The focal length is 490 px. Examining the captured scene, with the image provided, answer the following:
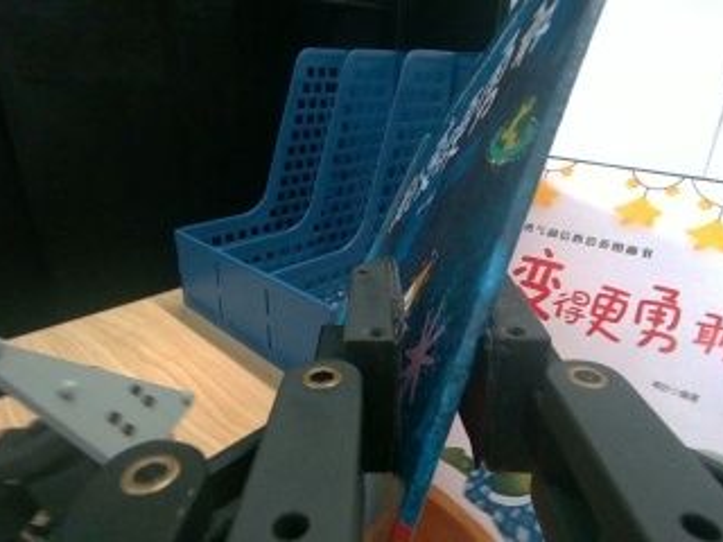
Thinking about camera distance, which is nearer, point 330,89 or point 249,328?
point 249,328

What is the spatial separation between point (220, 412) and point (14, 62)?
3.175ft

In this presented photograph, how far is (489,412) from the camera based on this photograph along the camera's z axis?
0.08m

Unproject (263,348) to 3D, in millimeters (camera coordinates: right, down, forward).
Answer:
(-91, 73, 463)

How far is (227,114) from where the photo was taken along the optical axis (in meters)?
1.33

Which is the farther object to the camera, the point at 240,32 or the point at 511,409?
the point at 240,32

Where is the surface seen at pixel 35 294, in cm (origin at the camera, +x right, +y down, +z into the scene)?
(-71.6, 5.2, 110.5)

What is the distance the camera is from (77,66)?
1060 mm

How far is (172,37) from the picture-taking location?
1.18 m

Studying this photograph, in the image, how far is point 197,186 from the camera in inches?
52.02

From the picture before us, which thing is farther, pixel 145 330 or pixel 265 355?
pixel 145 330

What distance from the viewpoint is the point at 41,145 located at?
3.429ft

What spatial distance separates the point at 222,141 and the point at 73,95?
1.198ft

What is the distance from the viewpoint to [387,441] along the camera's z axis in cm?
7.9

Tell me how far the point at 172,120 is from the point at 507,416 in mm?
1313

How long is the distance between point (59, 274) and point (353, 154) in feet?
2.90

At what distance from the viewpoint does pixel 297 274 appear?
1.488ft

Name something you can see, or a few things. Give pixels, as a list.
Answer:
- white title page [651, 315]
- cover [437, 306]
